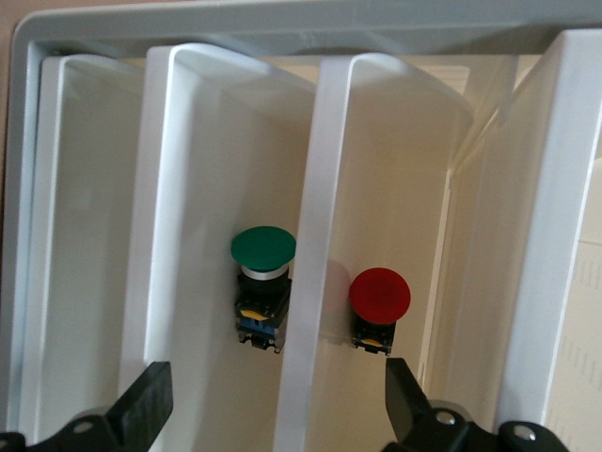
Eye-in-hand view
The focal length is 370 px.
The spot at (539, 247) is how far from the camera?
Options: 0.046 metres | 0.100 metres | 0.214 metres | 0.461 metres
0.100 metres

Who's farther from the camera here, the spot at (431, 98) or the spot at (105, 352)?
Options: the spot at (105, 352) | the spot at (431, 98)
the spot at (105, 352)

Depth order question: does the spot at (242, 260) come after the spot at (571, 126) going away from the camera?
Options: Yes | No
Yes

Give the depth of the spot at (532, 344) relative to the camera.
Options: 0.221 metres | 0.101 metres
0.101 metres

